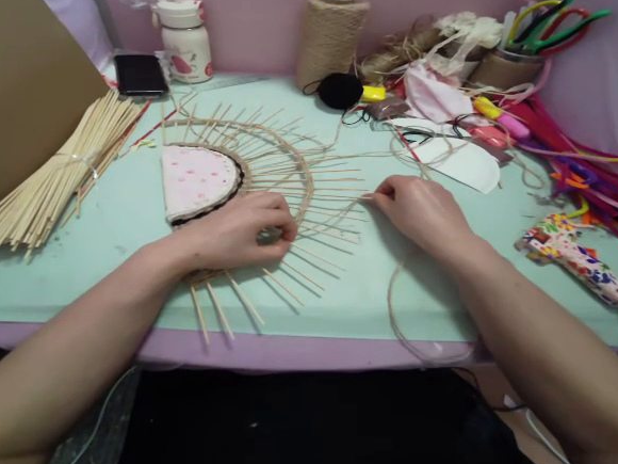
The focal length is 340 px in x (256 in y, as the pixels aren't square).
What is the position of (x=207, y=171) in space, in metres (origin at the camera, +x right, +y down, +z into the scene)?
(-0.128, -0.100, 0.406)

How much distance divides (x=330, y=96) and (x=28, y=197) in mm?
696

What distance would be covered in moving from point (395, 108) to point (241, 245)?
0.41m

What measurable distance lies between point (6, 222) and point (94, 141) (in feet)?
0.56

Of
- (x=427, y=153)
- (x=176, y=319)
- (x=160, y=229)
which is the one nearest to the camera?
(x=176, y=319)

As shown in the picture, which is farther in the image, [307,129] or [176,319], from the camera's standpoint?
[307,129]

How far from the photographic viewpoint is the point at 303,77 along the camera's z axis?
1.791 ft

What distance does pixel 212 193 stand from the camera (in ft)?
1.26

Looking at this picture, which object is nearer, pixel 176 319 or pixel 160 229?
pixel 176 319

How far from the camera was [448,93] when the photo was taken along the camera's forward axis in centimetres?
52.7

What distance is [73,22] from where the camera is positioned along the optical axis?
40.4 centimetres

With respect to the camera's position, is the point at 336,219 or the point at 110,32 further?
the point at 110,32

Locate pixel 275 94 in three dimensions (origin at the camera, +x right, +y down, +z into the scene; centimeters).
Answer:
(-5.9, -32.9, 55.6)

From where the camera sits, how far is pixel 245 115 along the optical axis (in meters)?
0.50

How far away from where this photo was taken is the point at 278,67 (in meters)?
0.58

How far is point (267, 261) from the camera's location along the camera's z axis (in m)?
0.34

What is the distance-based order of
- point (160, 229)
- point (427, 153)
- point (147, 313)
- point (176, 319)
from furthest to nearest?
point (427, 153)
point (160, 229)
point (176, 319)
point (147, 313)

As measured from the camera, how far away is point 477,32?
1.612 ft

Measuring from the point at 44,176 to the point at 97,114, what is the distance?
151 mm

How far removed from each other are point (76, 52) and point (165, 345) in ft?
1.65

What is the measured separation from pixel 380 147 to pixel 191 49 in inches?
15.65

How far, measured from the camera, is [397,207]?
1.233ft

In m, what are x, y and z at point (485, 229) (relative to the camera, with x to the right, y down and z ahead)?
(0.214, -0.009, 0.446)
